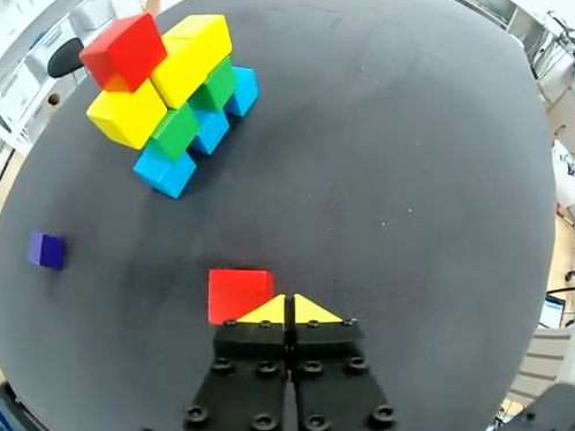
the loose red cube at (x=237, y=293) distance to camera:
12.0 centimetres
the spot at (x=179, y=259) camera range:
15.7 centimetres
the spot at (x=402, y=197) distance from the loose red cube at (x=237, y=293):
12.7 centimetres
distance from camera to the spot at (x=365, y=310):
14.0 centimetres
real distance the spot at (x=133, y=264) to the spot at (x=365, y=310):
17.0 centimetres
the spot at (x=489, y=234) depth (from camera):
14.6 centimetres
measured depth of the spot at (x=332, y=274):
14.8 centimetres
